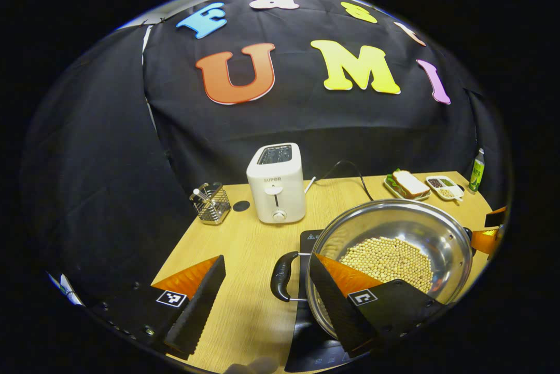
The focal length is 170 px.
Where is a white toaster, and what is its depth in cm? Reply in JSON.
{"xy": [277, 181], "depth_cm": 31.0}
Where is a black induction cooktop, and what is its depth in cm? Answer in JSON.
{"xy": [309, 238], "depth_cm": 27.6}
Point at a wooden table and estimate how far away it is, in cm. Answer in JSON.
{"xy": [246, 244], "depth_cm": 33.8}
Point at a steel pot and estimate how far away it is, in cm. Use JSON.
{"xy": [407, 217], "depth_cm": 21.1}
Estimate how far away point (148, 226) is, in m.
0.498
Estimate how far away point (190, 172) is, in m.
0.631
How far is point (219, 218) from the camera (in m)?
0.390
